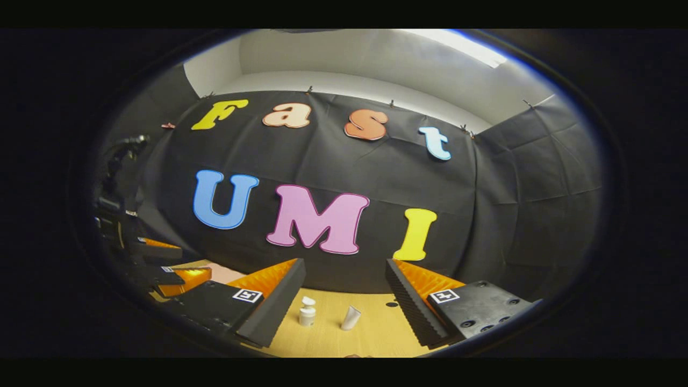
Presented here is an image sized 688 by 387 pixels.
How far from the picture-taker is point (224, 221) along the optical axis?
0.565m

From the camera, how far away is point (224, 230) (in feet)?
1.866

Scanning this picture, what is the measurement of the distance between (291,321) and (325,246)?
0.394 m

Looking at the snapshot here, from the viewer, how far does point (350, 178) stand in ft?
2.093

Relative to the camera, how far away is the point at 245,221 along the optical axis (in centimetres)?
58.4

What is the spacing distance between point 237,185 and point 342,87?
0.938 m

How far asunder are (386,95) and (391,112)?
1.125 feet

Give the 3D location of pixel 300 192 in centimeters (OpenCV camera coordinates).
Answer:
(-16.7, -6.2, 61.1)

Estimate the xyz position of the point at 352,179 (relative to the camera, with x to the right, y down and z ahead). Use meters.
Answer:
(0.031, -0.122, 0.639)

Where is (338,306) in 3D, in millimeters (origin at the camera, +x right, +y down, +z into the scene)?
(-24, 498, 578)

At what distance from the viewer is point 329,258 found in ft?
2.086

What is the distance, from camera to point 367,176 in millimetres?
646

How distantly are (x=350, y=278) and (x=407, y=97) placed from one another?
4.429 feet

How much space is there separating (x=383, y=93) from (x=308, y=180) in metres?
0.895

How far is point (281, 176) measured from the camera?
60.1 cm

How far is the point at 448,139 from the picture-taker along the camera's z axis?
28.00 inches

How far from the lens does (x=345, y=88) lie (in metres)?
0.786

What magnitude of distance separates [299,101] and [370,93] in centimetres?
51.8
